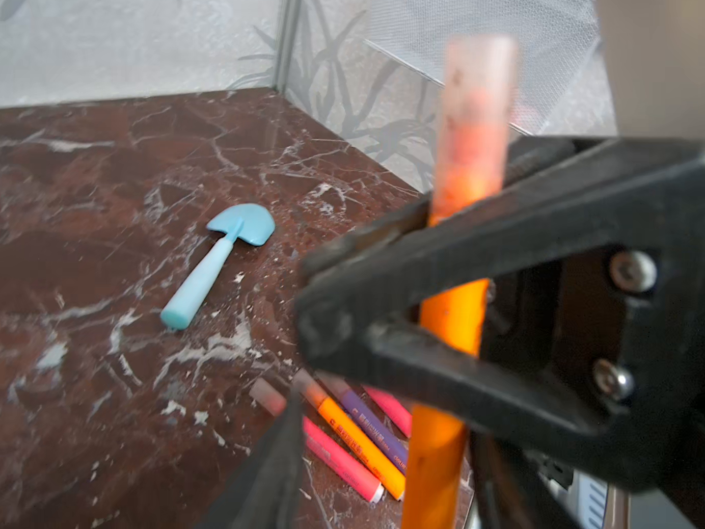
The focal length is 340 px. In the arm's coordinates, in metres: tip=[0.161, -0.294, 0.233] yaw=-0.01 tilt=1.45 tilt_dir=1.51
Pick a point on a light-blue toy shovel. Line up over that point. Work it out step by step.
Light-blue toy shovel: pixel (247, 223)
Going straight down, the gripper lands at: (383, 422)
Offset right in the image ≈ -0.103 m
Offset up in the image ≈ 0.309 m
Image right, in the arm's axes = (cos(yaw), sin(yaw)) = (cos(-0.01), sin(-0.01)) = (1.000, -0.010)
Image up, in the arm's axes = (-sin(yaw), cos(yaw)) = (0.010, 1.000)
Move = offset right · image right + offset up · image up = -0.103 · (1.000, -0.010) + 0.309 · (0.010, 1.000) = (-0.100, 0.310) m
Target = tip + move = (0.161, -0.294) + (-0.100, 0.310) = (0.061, 0.016) m
Distance to move = √((-0.100)² + 0.310²) = 0.326 m
Lined up already (within 0.02 m)? 0.326 ≥ 0.02, so no
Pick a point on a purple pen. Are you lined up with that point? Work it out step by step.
Purple pen: pixel (386, 442)
Going straight down, the gripper lands at: (383, 422)
Offset right in the image ≈ 0.085 m
Offset up in the image ≈ 0.099 m (as if seen from straight overhead; perspective puts the point's pixel below the landing spot)
Image right, in the arm's axes = (cos(yaw), sin(yaw)) = (cos(-0.01), sin(-0.01)) = (1.000, -0.010)
Image up, in the arm's axes = (-sin(yaw), cos(yaw)) = (0.010, 1.000)
Move = offset right · image right + offset up · image up = 0.085 · (1.000, -0.010) + 0.099 · (0.010, 1.000) = (0.086, 0.098) m
Target = tip + move = (0.161, -0.294) + (0.086, 0.098) = (0.247, -0.196) m
Distance to move = √(0.086² + 0.098²) = 0.130 m
Lined up (within 0.02 m)? 0.130 ≥ 0.02, so no
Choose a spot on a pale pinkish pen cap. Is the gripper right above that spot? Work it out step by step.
Pale pinkish pen cap: pixel (264, 393)
Going straight down, the gripper lands at: (383, 422)
Offset right in the image ≈ -0.027 m
Offset up in the image ≈ 0.120 m
Image right, in the arm's axes = (cos(yaw), sin(yaw)) = (cos(-0.01), sin(-0.01)) = (1.000, -0.010)
Image up, in the arm's axes = (-sin(yaw), cos(yaw)) = (0.010, 1.000)
Move = offset right · image right + offset up · image up = -0.027 · (1.000, -0.010) + 0.120 · (0.010, 1.000) = (-0.026, 0.120) m
Target = tip + move = (0.161, -0.294) + (-0.026, 0.120) = (0.135, -0.174) m
Distance to move = √((-0.026)² + 0.120²) = 0.123 m
Lined up (within 0.02 m)? 0.123 ≥ 0.02, so no
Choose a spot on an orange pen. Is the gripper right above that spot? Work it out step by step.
Orange pen: pixel (481, 57)
Going straight down, the gripper lands at: (383, 422)
Offset right in the image ≈ -0.011 m (as if seen from straight overhead; perspective puts the point's pixel right of the landing spot)
Offset up in the image ≈ 0.024 m
Image right, in the arm's axes = (cos(yaw), sin(yaw)) = (cos(-0.01), sin(-0.01)) = (1.000, -0.010)
Image up, in the arm's axes = (-sin(yaw), cos(yaw)) = (0.010, 1.000)
Move = offset right · image right + offset up · image up = -0.011 · (1.000, -0.010) + 0.024 · (0.010, 1.000) = (-0.011, 0.024) m
Target = tip + move = (0.161, -0.294) + (-0.011, 0.024) = (0.150, -0.270) m
Distance to move = √((-0.011)² + 0.024²) = 0.026 m
Lined up (within 0.02 m)? 0.026 ≥ 0.02, so no
